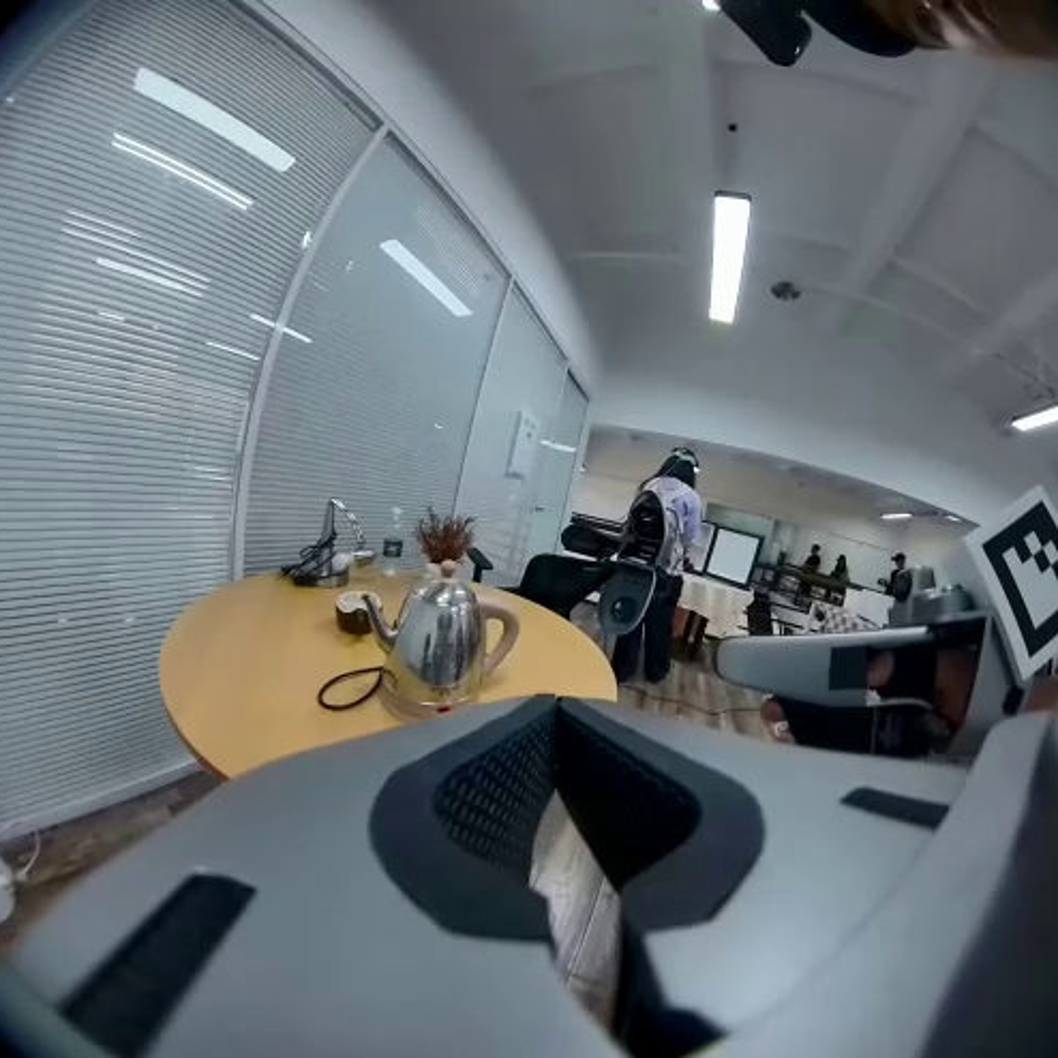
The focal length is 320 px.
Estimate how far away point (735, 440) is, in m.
3.129
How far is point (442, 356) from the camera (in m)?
1.320
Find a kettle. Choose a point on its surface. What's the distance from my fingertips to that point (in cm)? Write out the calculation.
Where the fingertips would meet: at (578, 692), depth: about 11.0 cm
Kettle: at (437, 664), depth: about 42.1 cm
Forward = object depth - fingertip depth = 42.1 - 11.0 = 31.1 cm
Right of the fingertips: about -17.3 cm
Down from the fingertips: about 11.6 cm
Distance = sqrt(forward^2 + right^2 + down^2) = sqrt(31.1^2 + (-17.3)^2 + 11.6^2) = 37.4 cm
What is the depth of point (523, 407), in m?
2.158
